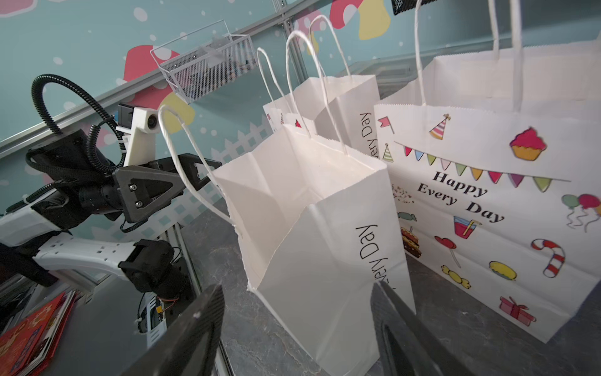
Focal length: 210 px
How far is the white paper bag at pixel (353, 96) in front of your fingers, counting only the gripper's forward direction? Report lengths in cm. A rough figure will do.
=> 31
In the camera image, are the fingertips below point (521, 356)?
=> no
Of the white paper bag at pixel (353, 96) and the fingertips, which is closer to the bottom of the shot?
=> the fingertips
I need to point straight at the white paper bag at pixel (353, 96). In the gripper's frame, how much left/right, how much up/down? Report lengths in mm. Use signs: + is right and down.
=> [+93, -51]
